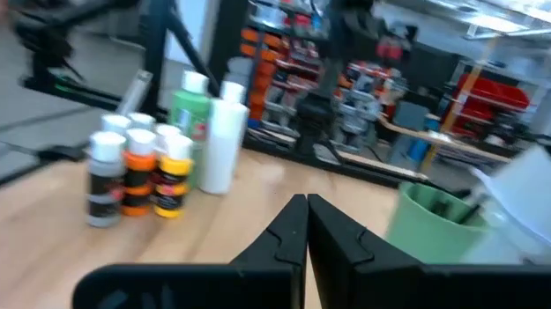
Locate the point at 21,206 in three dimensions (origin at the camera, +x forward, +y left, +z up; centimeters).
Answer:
(30.4, 27.1, -5.5)

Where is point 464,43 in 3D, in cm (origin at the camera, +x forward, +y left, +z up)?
(411.8, -272.8, 160.7)

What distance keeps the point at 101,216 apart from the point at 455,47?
504.5cm

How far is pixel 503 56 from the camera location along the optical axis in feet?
13.020

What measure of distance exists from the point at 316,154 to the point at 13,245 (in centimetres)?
51.9

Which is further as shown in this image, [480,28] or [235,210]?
[480,28]

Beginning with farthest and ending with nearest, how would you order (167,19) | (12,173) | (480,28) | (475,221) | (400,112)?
1. (480,28)
2. (400,112)
3. (167,19)
4. (12,173)
5. (475,221)

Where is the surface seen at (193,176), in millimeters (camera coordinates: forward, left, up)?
(421, 120, -32)

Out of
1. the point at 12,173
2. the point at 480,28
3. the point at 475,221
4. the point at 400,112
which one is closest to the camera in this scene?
the point at 475,221

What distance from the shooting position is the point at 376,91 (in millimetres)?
2089

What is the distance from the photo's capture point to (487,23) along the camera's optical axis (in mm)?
3931

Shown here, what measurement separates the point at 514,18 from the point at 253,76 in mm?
3814

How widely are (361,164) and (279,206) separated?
325 millimetres

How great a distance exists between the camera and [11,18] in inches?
22.06

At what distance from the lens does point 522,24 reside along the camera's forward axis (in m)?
3.803

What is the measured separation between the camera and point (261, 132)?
779mm

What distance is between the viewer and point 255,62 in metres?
2.433

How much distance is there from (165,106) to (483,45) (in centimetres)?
486.1

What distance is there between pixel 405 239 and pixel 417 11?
487.3 cm

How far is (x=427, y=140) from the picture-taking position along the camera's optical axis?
203.3cm

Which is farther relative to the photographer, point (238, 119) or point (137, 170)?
point (238, 119)

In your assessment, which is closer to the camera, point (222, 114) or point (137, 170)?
point (137, 170)

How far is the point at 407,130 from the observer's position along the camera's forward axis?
2.047 meters
